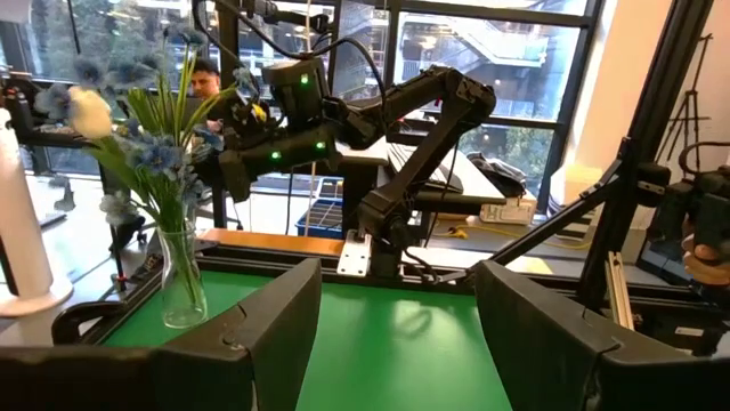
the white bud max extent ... 5 cm
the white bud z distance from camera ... 34 cm
